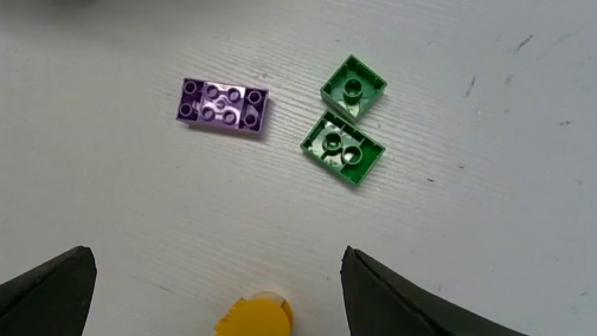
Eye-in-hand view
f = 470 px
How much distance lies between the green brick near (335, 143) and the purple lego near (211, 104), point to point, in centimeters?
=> 9.2
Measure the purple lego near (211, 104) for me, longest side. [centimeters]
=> 6.2
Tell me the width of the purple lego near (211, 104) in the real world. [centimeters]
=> 3.0
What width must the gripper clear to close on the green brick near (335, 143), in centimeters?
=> 3.2
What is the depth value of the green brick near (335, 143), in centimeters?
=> 32.0
